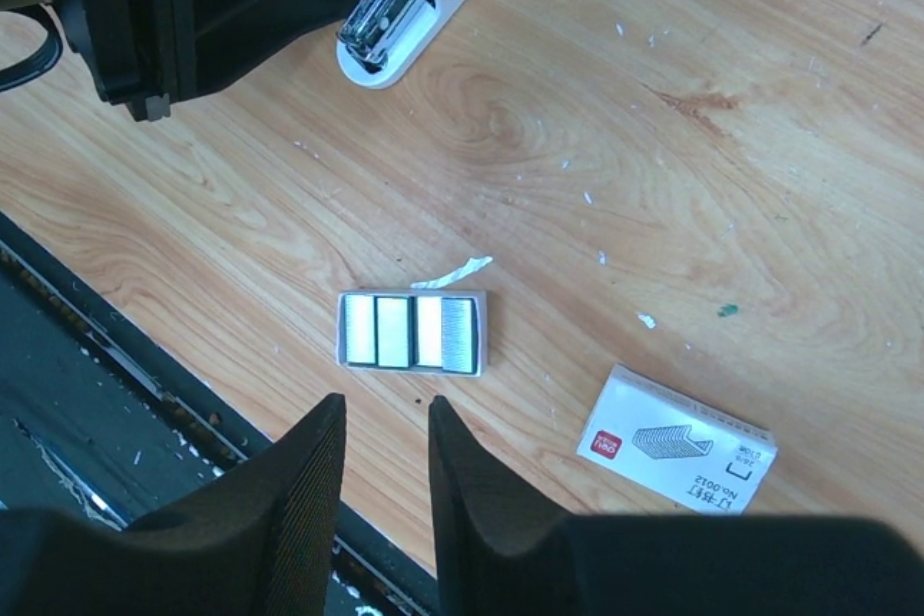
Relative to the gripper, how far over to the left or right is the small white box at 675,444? right 9.2 cm
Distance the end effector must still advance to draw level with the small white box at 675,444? ~1.8 cm
